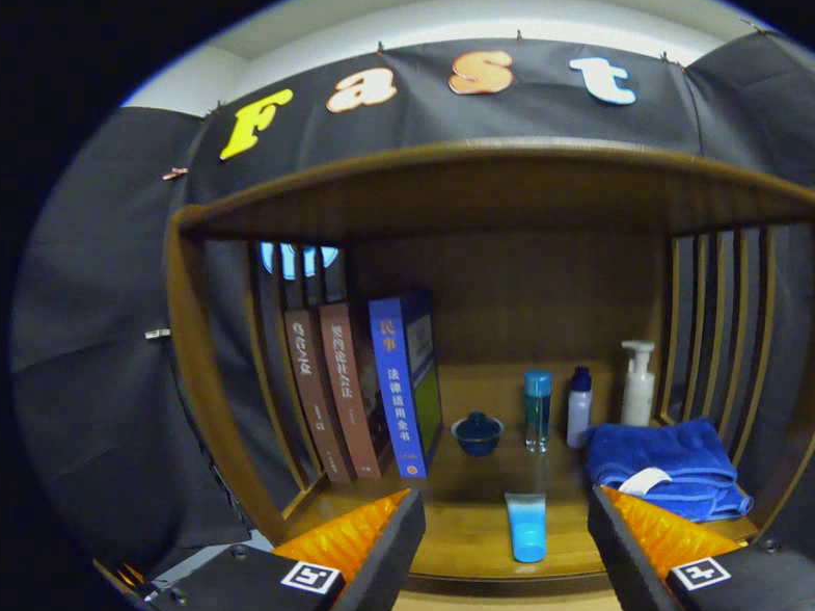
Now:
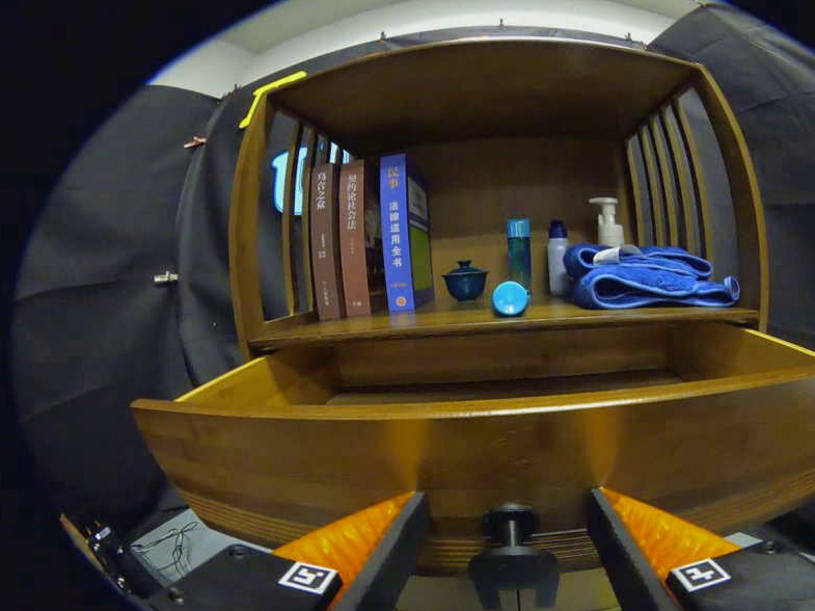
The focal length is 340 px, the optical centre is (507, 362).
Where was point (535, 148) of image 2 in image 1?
[564, 248]
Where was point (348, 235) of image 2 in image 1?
[344, 403]
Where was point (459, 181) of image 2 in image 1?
[470, 292]
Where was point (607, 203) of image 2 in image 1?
[642, 350]
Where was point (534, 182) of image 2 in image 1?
[560, 297]
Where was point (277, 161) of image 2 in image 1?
hidden
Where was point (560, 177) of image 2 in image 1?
[591, 290]
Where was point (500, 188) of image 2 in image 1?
[520, 304]
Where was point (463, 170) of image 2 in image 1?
[475, 278]
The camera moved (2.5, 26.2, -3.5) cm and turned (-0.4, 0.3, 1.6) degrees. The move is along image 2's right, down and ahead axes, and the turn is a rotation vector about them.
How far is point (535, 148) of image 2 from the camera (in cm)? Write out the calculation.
Match in image 1: (564, 248)
Lens distortion: too large to triangulate
Depth by eye ≈ 52.5 cm
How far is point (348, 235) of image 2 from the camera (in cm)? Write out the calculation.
Match in image 1: (344, 403)
Lens distortion: too large to triangulate
Depth by eye ≈ 40.6 cm
